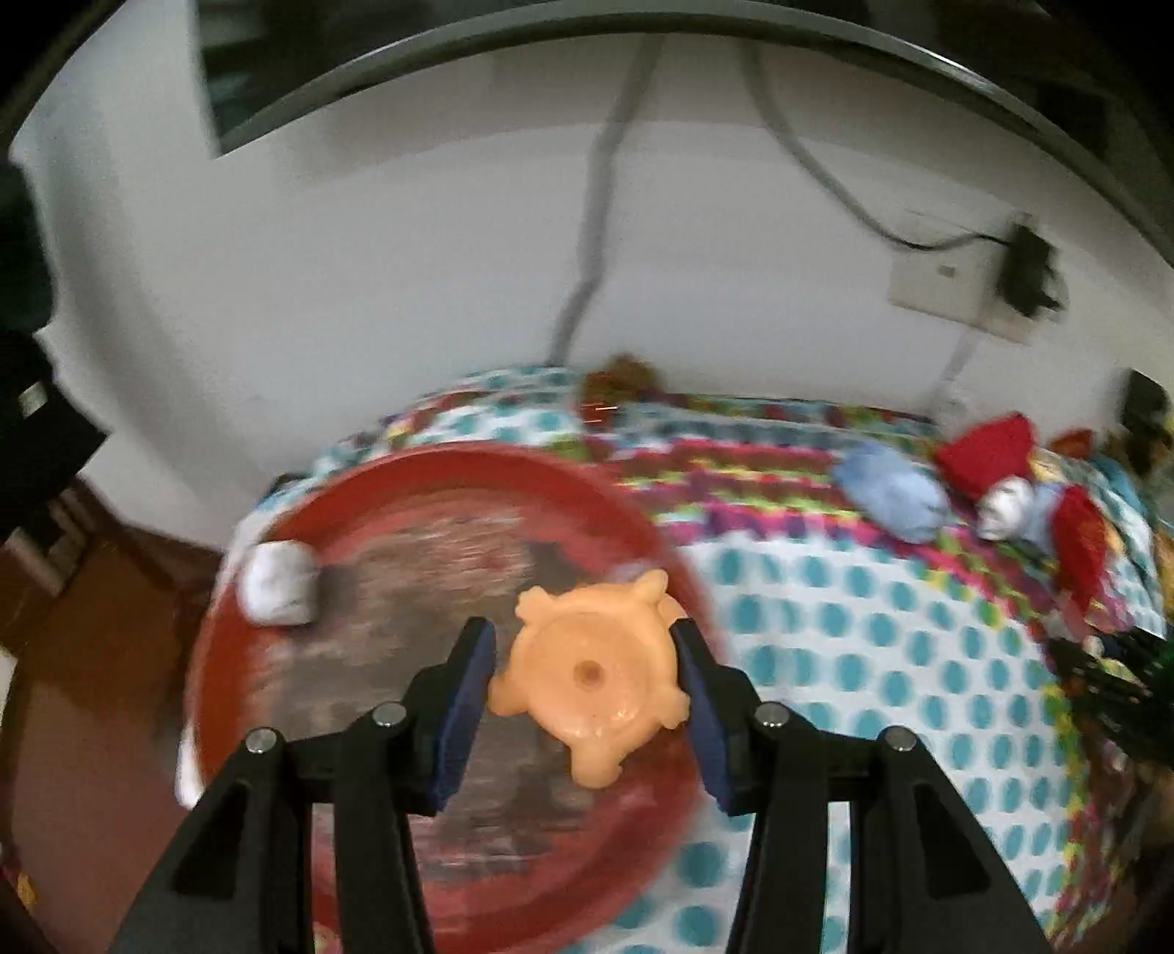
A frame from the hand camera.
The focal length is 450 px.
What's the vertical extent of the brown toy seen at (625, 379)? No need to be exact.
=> 26 mm
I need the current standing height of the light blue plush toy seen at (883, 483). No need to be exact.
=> 38 mm
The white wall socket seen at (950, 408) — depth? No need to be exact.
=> 309 mm
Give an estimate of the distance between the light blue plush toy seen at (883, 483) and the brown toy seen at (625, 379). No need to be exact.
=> 237 mm
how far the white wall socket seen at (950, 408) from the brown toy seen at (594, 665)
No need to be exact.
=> 420 mm
